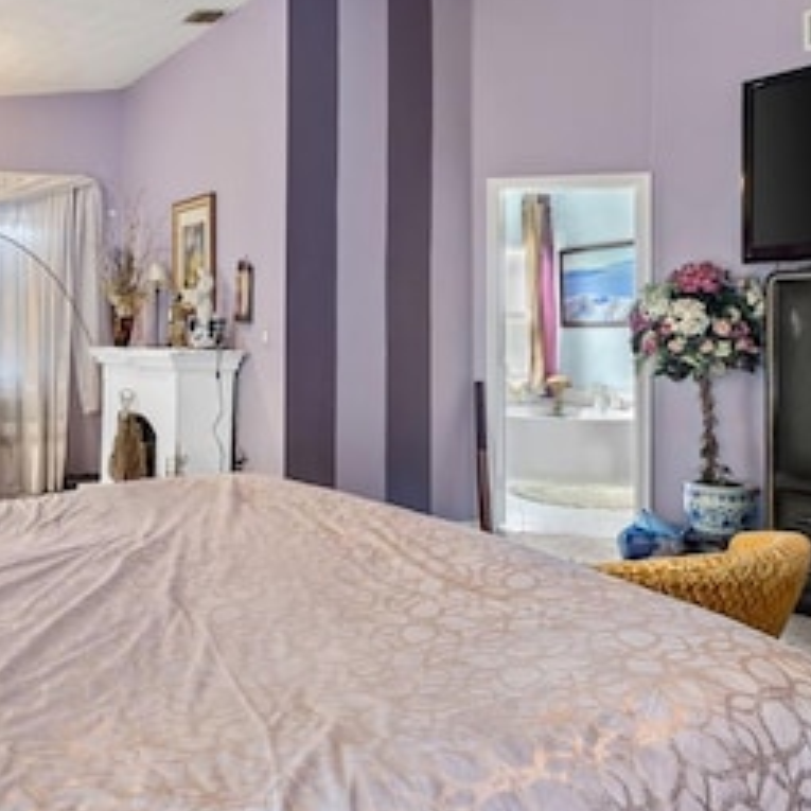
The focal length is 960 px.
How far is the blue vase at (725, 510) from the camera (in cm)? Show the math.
Opposite edges: (682, 506), (759, 506)
Actual size ≈ 32.8 cm
Apparent size = 759 - 682 = 77 px
Depth = focal length · actual size / apparent size = 960 · 32.8 / 77 = 408.9 cm
